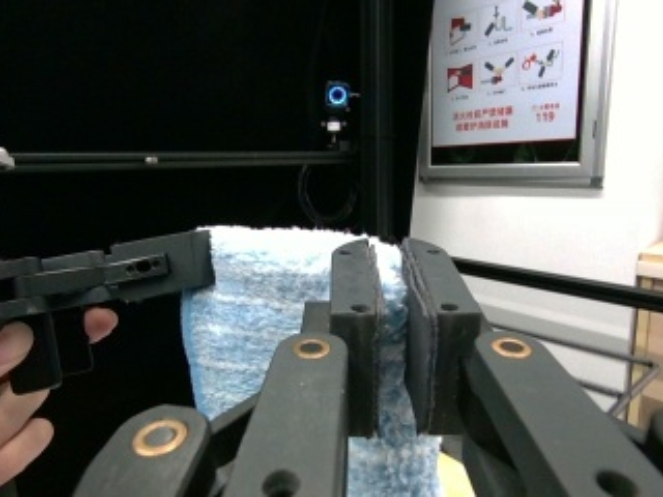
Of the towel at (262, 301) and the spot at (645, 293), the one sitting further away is the spot at (645, 293).
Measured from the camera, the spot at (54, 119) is 98.7 cm away.
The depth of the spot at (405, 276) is 10.5 cm.
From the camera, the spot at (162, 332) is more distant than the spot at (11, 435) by 114.7 cm.
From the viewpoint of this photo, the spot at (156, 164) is 109.3 cm away.
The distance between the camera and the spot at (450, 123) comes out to 155.0 cm.
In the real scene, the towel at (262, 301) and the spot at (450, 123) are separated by 151.7 cm, point to point.
